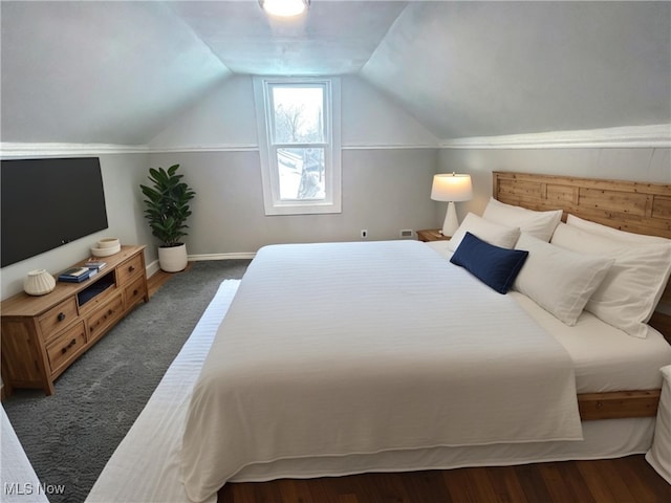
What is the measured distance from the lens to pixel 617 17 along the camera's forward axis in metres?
1.50

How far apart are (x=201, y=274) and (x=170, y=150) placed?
158 cm

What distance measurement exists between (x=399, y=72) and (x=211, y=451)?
3.44m

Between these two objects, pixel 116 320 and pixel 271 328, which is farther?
pixel 116 320

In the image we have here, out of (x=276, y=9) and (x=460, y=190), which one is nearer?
(x=276, y=9)

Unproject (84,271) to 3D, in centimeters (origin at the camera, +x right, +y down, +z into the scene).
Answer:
(-184, 15, 268)

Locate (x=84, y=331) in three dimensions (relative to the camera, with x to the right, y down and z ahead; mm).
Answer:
(-1779, 568, 2596)

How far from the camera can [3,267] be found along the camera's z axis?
227cm

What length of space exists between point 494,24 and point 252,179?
3337mm

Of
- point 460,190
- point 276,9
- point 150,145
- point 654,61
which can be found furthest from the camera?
point 150,145

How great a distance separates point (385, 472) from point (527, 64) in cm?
233

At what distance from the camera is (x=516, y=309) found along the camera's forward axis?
1.94 metres

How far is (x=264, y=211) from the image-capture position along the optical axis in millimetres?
4809

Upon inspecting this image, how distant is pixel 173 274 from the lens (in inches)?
172

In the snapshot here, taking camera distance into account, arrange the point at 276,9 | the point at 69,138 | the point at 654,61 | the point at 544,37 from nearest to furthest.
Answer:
the point at 654,61
the point at 544,37
the point at 276,9
the point at 69,138

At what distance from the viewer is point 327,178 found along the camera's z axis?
4.88 meters

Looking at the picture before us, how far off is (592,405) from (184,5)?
3.15 metres

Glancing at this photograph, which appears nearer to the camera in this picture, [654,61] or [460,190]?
[654,61]

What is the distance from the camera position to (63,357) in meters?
2.37

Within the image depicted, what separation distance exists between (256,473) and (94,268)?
2.09 metres

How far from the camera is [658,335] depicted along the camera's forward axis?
1713 mm

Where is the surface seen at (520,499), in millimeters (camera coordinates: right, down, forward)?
(772, 1035, 1529)

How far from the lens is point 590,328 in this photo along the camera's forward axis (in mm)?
1786
